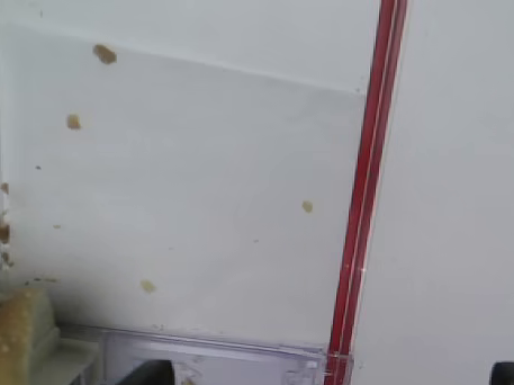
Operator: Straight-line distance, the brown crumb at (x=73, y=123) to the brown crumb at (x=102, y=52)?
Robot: 3.2 centimeters
